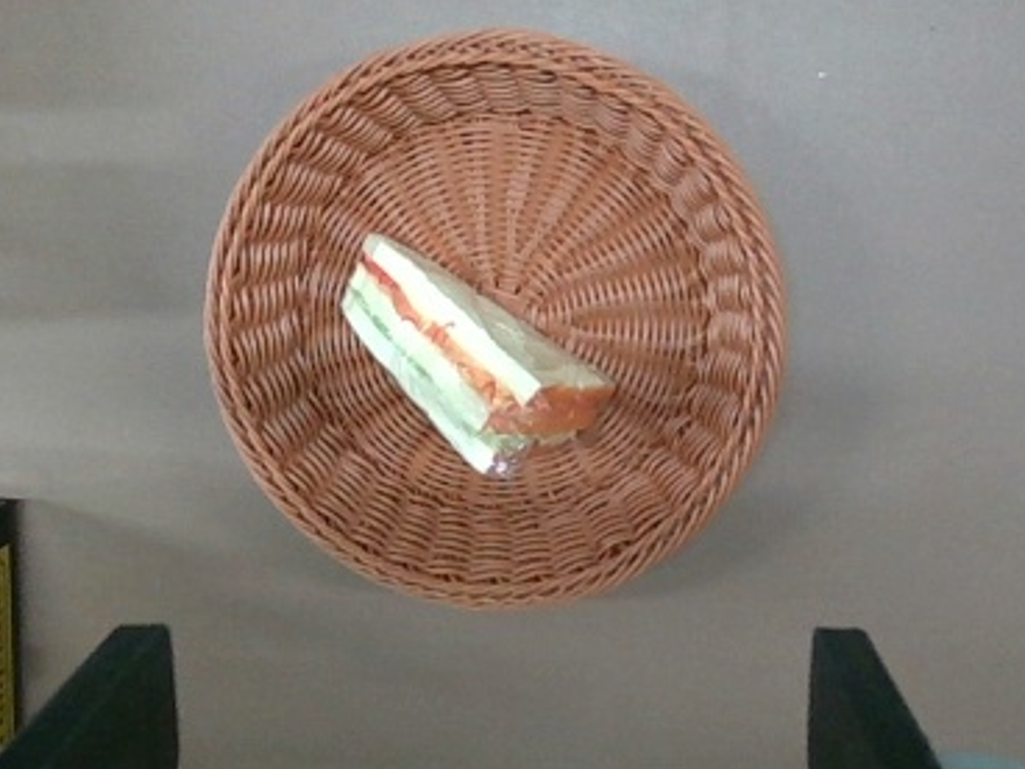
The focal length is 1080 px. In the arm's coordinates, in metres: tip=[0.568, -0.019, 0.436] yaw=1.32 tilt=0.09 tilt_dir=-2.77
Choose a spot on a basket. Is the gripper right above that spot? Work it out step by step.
Basket: at (527, 160)
Going straight down, the gripper lands at: (593, 321)
Gap right in the image ≈ -0.033 m
Gap up in the image ≈ 0.086 m
Image right, in the arm's axes = (cos(yaw), sin(yaw)) = (cos(1.32), sin(1.32)) = (0.248, 0.969)
Image up, in the arm's axes = (-sin(yaw), cos(yaw)) = (-0.969, 0.248)
Move = gap right × image right + gap up × image up = -0.033 × (0.248, 0.969) + 0.086 × (-0.969, 0.248) = (-0.092, -0.011) m
Goal = tip + move = (0.568, -0.019) + (-0.092, -0.011) = (0.476, -0.030) m
Distance to move = √((-0.092)² + (-0.011)²) = 0.093 m
Lined up (within 0.02 m)? 0.093 ≥ 0.02, so no
